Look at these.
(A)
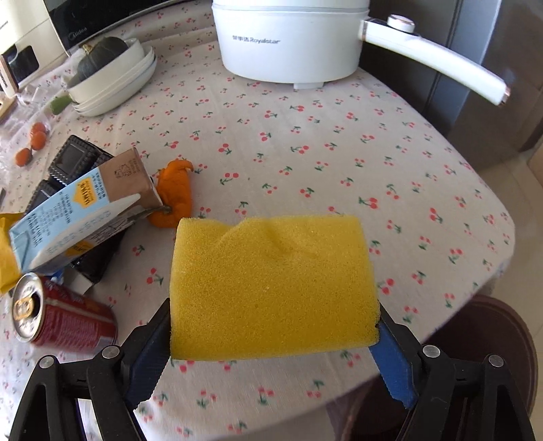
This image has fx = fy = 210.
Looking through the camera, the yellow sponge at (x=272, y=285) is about nine centimetres away.
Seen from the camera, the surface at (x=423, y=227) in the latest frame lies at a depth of seventeen centimetres.
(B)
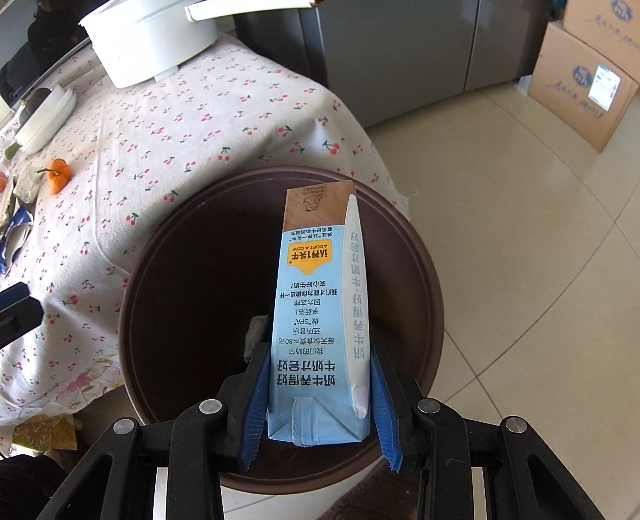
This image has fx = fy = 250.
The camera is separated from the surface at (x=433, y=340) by sixteen centimetres.
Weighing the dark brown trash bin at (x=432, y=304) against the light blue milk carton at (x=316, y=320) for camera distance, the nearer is the light blue milk carton.
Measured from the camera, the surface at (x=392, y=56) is forty-two centimetres away.
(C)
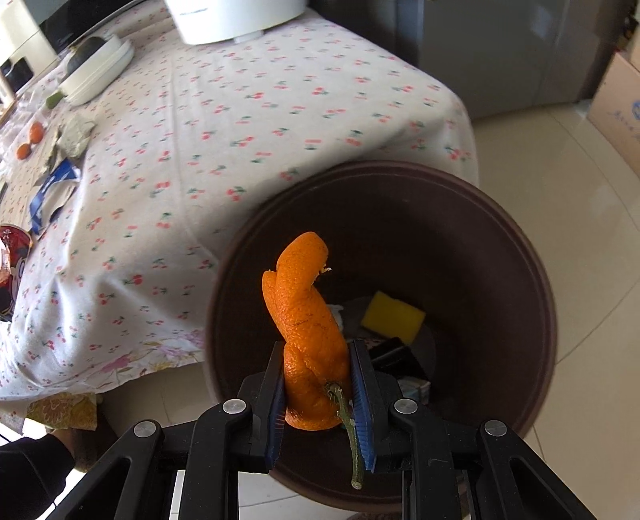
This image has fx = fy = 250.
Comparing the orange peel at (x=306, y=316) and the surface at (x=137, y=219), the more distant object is the surface at (x=137, y=219).
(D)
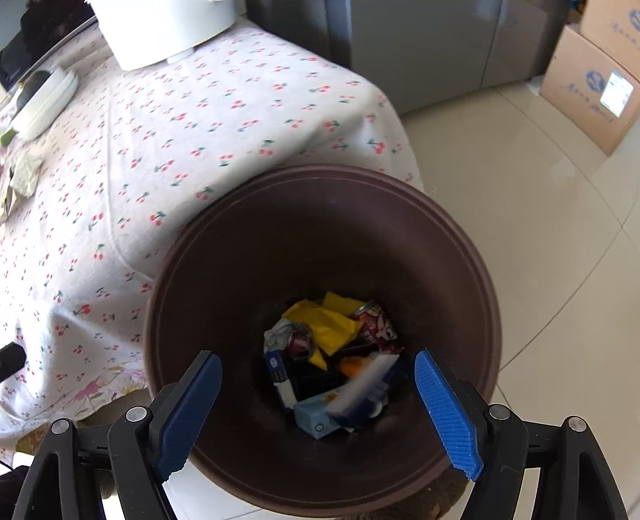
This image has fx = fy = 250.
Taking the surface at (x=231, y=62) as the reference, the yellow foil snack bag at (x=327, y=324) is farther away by eleven centimetres.
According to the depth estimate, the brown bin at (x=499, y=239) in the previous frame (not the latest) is twenty centimetres from the camera.
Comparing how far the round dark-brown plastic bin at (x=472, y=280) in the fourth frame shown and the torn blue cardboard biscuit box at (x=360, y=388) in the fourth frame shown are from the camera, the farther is the torn blue cardboard biscuit box.
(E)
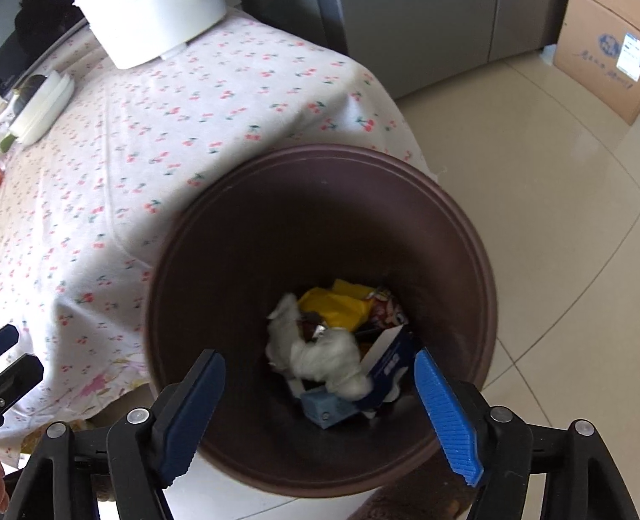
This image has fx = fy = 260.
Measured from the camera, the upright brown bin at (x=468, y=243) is eighteen centimetres away.
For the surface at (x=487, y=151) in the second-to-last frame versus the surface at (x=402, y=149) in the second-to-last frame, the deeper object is the surface at (x=487, y=151) in the second-to-last frame.
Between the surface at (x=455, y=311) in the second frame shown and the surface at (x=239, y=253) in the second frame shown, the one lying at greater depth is the surface at (x=455, y=311) in the second frame shown.
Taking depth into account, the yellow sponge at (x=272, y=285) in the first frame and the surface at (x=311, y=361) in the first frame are nine centimetres apart.
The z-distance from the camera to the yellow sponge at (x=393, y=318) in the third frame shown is forty centimetres.
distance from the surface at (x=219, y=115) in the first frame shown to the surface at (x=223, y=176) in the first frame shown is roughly ten centimetres
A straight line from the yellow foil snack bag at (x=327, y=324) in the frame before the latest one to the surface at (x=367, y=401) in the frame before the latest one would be twelve centimetres long.
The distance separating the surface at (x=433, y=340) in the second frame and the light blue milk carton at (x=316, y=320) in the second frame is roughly nine centimetres.
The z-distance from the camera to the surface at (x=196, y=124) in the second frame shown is twenty-four centimetres.
